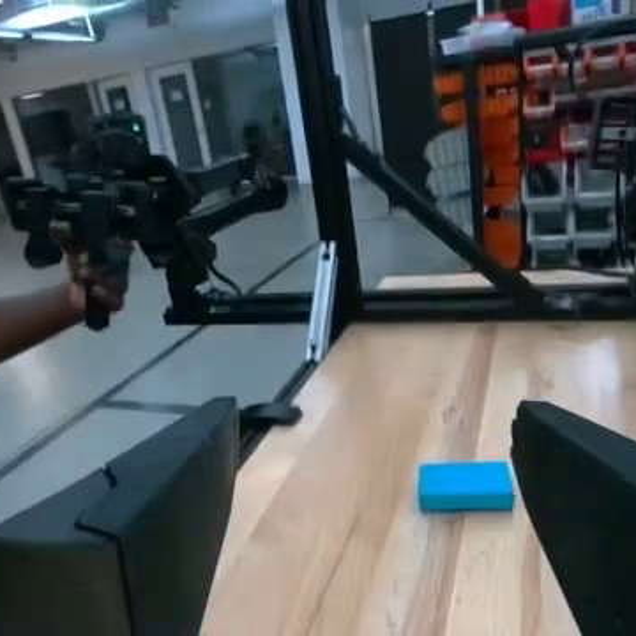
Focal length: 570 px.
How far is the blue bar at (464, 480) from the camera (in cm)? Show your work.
Real span ≈ 3.6 cm
Opposite edges: (464, 460), (464, 511)
Apparent span = 511 - 460 = 51 px
Distance from the camera = focal length · real span / apparent span = 570 · 3.6 / 51 = 40.2 cm
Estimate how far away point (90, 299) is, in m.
0.662
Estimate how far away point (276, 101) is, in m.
4.978
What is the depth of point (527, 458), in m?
0.098
